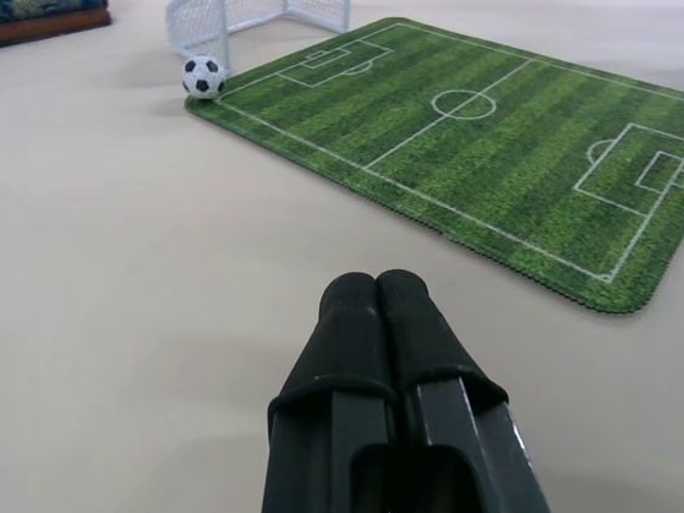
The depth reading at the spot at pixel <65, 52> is 32.7 centimeters.
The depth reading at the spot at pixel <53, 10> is 34.1 centimeters.
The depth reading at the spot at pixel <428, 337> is 7.5 centimeters.
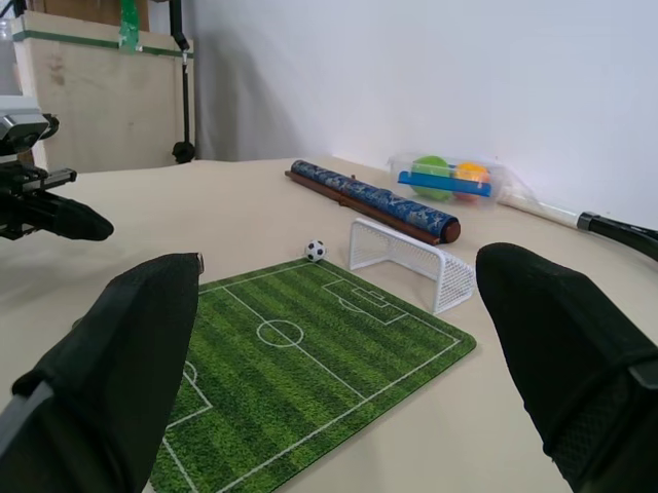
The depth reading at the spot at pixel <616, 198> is 62.4 centimeters.
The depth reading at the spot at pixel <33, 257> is 38.3 centimeters.
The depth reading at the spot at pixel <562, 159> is 67.4 centimeters.
